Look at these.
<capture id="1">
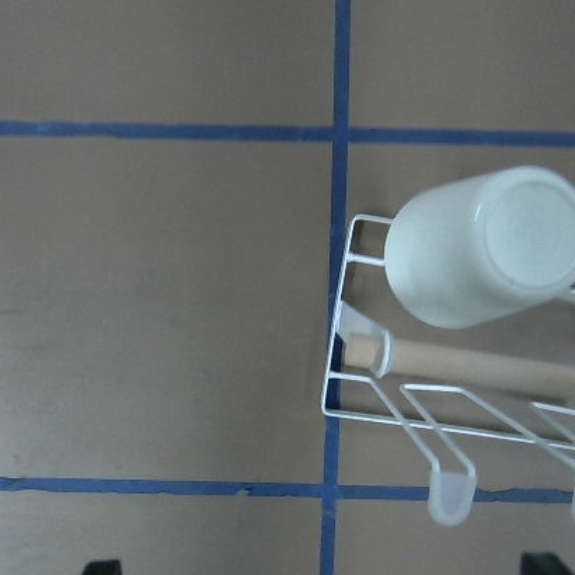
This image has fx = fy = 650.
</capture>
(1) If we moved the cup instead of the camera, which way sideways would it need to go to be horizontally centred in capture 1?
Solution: left
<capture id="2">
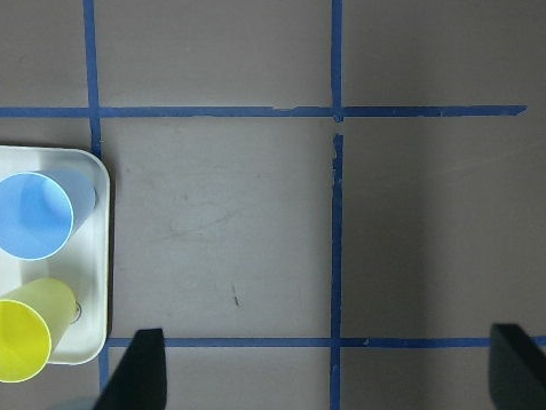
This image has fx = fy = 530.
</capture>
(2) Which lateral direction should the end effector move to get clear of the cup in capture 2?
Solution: right
